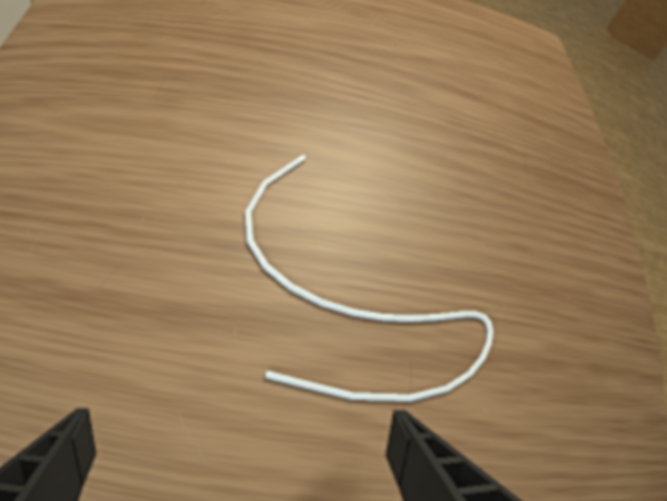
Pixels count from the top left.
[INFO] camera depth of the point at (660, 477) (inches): 14.3
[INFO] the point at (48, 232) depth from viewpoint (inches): 13.1
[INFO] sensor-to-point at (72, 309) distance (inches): 12.2
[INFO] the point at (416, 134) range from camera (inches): 18.8
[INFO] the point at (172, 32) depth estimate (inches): 18.8
